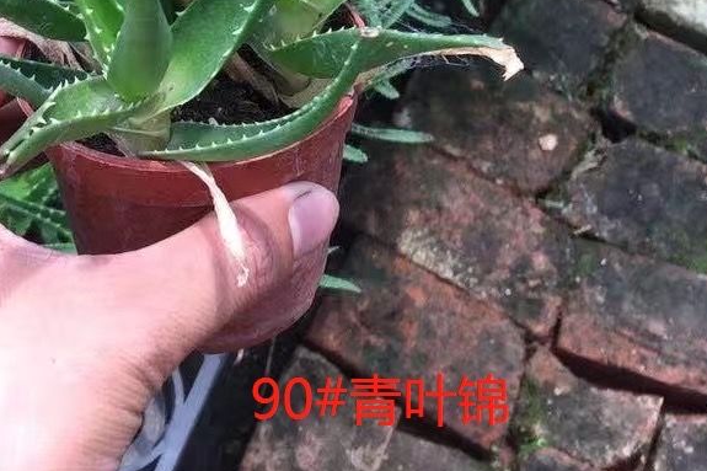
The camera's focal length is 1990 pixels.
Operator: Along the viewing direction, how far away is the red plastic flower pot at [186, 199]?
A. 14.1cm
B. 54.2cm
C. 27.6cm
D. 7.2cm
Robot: B
